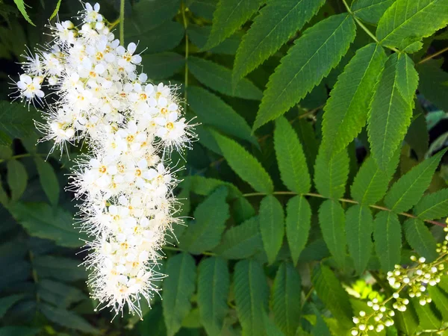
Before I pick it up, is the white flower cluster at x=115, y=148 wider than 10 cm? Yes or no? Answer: no
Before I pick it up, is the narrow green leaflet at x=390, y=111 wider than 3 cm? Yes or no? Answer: no
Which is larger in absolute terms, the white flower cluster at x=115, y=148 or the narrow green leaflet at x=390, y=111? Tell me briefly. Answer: The white flower cluster, by longest dimension.
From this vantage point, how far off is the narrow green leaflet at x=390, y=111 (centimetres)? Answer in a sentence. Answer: The narrow green leaflet at x=390, y=111 sits about 22.0 cm away.
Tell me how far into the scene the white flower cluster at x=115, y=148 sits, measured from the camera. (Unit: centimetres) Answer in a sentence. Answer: It's about 24.1 cm away.
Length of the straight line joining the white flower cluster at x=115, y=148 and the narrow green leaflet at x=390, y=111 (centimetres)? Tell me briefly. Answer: 11.7 cm or so.
